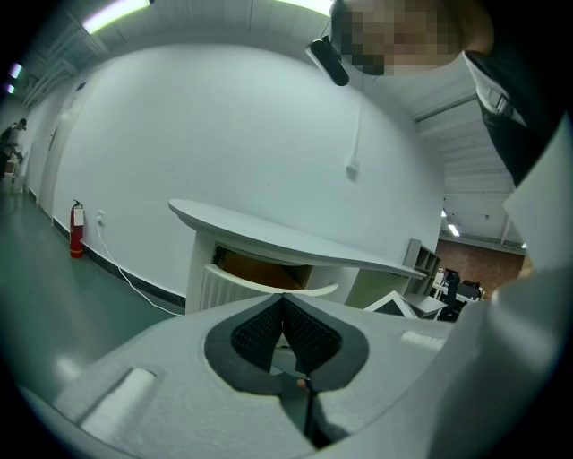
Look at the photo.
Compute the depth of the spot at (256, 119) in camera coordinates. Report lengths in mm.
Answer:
703 mm
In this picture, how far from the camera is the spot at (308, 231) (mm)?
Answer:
853 mm
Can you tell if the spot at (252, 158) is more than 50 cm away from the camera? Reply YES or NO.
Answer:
YES
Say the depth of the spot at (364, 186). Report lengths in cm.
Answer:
90.7 cm
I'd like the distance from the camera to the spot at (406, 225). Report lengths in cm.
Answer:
106.0 cm
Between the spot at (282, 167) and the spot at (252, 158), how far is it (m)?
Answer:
0.188 m
